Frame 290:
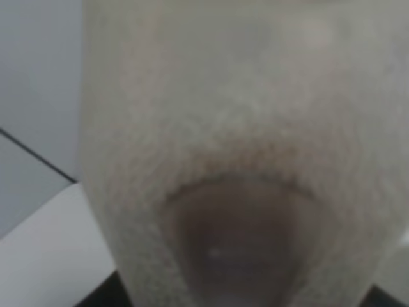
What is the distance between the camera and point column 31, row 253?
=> around 31.0 cm
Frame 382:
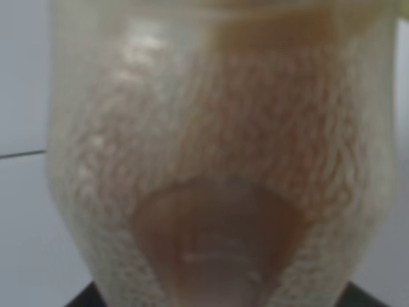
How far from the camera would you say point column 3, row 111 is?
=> around 29.4 cm
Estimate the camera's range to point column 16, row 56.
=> around 28.2 cm
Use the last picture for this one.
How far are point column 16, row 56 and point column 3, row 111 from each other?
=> around 4.3 cm
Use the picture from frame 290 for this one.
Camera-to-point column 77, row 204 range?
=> around 32.3 cm
